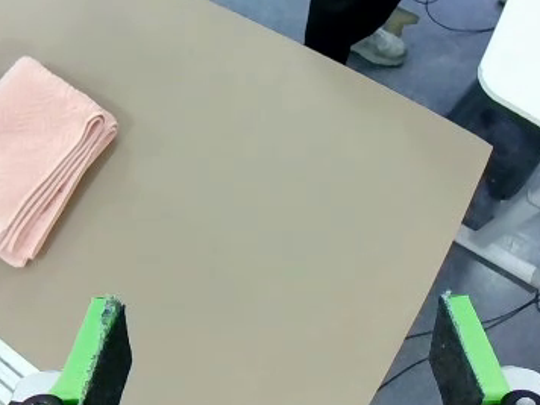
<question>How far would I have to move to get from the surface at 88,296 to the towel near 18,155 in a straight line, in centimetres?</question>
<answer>Roughly 21.2 centimetres.</answer>
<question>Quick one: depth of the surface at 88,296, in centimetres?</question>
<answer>Its depth is about 69.0 centimetres.</answer>
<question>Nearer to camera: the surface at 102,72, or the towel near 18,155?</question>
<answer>The towel near 18,155.</answer>
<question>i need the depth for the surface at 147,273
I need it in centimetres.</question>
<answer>70.1 centimetres.</answer>
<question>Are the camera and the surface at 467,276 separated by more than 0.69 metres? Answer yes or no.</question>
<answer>yes</answer>
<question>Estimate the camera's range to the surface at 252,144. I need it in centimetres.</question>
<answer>It's 75.9 centimetres away.</answer>
